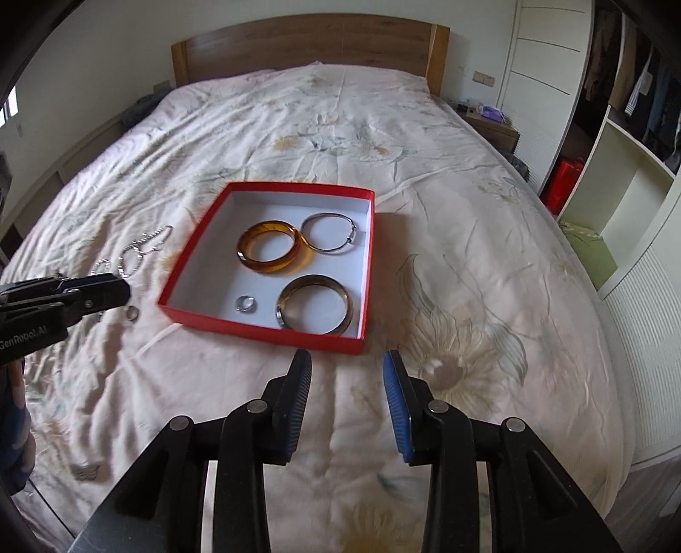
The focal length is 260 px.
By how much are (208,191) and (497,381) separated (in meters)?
0.48

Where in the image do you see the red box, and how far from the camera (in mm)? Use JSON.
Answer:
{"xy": [187, 264], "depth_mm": 259}

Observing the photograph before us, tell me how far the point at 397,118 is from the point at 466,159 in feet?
1.04

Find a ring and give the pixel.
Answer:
[246, 303]

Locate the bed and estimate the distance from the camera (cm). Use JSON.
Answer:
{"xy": [383, 128], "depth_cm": 58.7}

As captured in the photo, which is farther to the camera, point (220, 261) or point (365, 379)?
point (220, 261)

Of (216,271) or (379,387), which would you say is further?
(216,271)

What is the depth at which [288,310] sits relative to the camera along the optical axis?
0.26 meters

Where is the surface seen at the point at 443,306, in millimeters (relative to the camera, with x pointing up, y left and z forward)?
(-17, -101, 262)

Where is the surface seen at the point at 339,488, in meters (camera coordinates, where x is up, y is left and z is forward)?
(-0.153, 0.005, 0.161)

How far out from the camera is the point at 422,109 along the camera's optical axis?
2.615ft

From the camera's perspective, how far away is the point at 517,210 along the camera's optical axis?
35.7cm

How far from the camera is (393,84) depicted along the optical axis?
0.98 meters

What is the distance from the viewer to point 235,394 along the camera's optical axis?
0.20 m

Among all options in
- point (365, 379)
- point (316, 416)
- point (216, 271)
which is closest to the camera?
point (316, 416)

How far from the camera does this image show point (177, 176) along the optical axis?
42.4 cm

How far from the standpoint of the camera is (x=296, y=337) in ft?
0.70

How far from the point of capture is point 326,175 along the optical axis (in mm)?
398

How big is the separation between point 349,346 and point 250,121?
722mm

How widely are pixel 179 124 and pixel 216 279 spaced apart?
2.906ft
